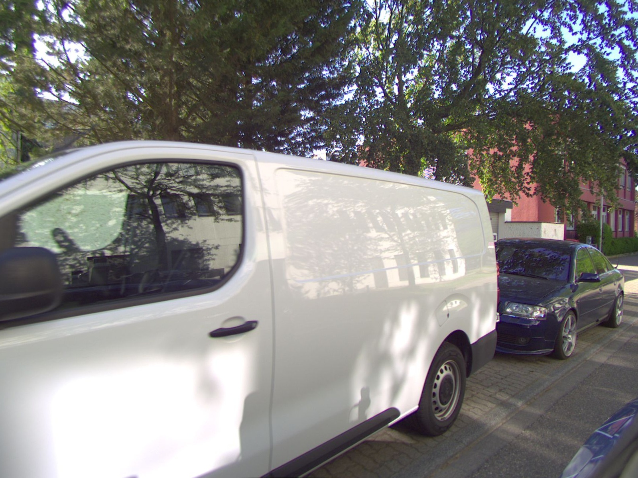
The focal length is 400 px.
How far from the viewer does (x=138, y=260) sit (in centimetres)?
157

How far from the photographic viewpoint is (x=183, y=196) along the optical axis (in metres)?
1.54

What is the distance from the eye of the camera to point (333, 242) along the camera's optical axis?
208 cm

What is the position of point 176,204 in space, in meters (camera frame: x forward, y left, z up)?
(1.57, 0.58, 0.13)

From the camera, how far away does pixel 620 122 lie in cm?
690

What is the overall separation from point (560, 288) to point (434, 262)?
3.72 metres

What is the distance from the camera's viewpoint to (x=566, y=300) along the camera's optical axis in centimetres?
500

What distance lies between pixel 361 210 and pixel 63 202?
147 centimetres

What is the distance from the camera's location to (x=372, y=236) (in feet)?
7.83

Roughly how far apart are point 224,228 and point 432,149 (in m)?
6.46

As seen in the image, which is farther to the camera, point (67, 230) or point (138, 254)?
point (138, 254)

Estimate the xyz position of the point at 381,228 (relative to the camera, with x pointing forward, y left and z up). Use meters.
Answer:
(2.52, -0.39, 0.06)

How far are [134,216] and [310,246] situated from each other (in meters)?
0.88

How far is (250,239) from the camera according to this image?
1.78 m

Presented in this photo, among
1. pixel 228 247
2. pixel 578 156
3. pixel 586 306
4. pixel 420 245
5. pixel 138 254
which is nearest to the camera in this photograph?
pixel 138 254

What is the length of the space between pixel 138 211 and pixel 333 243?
3.39ft

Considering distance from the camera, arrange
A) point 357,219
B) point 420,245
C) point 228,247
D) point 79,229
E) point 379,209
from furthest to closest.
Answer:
point 420,245, point 379,209, point 357,219, point 228,247, point 79,229

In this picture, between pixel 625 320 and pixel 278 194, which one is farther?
pixel 625 320

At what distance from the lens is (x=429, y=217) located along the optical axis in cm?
293

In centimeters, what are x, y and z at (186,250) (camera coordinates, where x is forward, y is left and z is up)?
(158, 54, -4)

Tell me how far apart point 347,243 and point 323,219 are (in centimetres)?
23

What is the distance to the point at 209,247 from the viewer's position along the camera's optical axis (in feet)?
5.27
